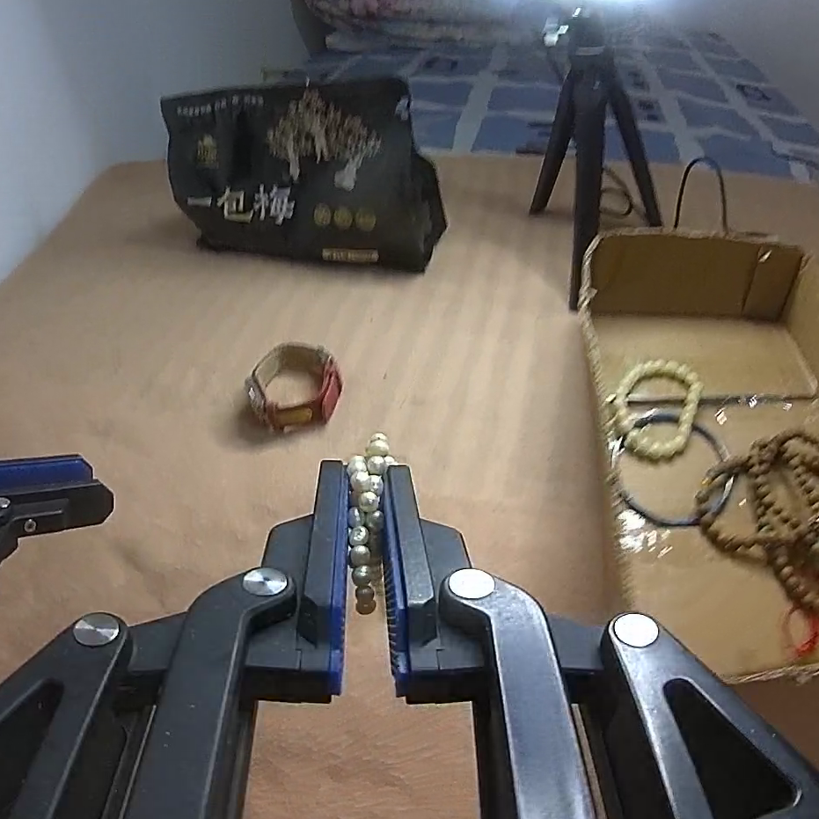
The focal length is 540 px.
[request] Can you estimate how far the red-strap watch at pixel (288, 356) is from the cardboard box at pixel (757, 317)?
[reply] 33 cm
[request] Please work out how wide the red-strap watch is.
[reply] 6 cm
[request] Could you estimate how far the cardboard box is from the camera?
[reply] 30 cm
